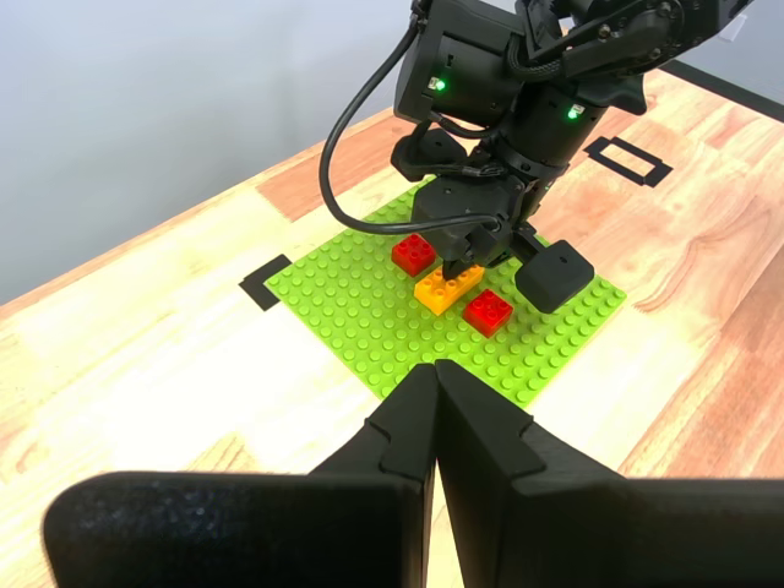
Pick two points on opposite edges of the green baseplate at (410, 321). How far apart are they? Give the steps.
Actual size ≈ 27.8 cm
Opposite edges: (277, 295), (574, 353)
Size in pixels = √((574 - 277)² + (353 - 295)²) = 303 px
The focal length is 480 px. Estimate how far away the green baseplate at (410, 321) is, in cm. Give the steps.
Distance = focal length · actual size / size in pixels = 480 · 27.8 / 303 = 44.0 cm
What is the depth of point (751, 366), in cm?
42.7
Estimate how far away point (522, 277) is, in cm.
36.1
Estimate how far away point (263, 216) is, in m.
0.53
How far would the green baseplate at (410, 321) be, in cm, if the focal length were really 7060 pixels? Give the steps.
Distance = focal length · actual size / size in pixels = 7060 · 27.8 / 303 = 647.7 cm
